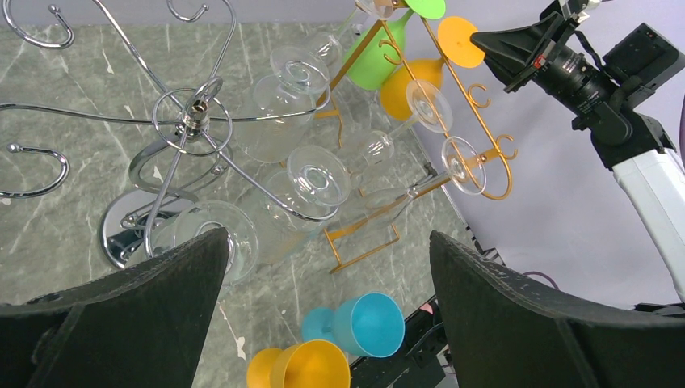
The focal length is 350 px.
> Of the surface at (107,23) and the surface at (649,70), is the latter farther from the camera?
No
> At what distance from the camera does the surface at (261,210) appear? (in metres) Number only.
0.28
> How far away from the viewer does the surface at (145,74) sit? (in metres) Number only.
0.59
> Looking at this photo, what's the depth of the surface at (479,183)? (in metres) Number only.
0.39
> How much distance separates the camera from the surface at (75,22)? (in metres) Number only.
0.56
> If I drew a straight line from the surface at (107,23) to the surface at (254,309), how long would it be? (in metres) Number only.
0.54
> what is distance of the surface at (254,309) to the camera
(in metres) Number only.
0.54
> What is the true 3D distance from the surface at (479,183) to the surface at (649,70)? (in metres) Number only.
0.25
